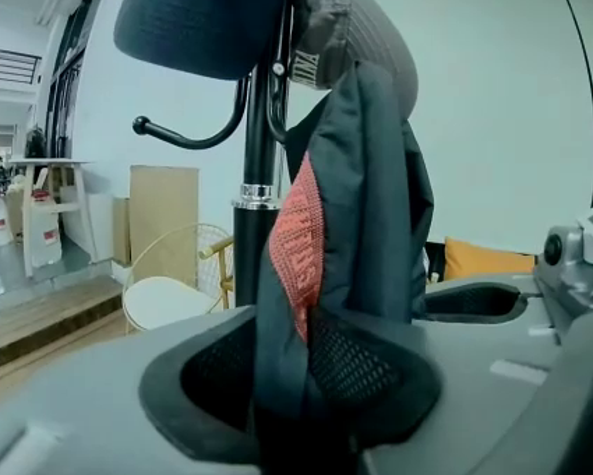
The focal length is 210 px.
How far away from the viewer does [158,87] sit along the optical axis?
0.96m

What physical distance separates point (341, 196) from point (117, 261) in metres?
1.86

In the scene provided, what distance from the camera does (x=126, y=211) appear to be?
1233 millimetres

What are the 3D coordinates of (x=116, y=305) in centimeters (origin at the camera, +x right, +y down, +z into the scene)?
(-115.9, 48.4, 111.8)

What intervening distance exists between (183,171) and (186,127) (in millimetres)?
241

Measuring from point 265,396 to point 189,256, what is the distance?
1177 mm

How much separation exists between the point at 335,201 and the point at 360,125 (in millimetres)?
40

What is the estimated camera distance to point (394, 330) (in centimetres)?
7.1

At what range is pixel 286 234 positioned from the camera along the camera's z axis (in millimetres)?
93

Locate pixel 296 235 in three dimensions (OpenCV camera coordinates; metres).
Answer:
(0.000, -0.001, 0.094)

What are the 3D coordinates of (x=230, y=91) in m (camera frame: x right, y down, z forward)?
(-0.322, -0.702, 0.845)

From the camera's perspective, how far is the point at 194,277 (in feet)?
3.71

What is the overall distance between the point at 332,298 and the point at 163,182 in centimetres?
128.6

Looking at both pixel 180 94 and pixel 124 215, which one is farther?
pixel 124 215

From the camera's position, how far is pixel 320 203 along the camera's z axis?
95 mm

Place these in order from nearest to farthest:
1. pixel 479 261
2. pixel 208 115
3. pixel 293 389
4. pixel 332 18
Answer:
pixel 293 389
pixel 332 18
pixel 479 261
pixel 208 115

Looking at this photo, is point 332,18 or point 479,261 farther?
point 479,261

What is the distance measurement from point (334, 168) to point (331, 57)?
137mm

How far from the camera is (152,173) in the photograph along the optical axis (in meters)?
1.08

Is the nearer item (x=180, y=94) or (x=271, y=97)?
(x=271, y=97)

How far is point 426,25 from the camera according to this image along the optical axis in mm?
609

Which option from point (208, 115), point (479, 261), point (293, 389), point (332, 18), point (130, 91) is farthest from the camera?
point (130, 91)

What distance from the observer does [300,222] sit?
94 millimetres
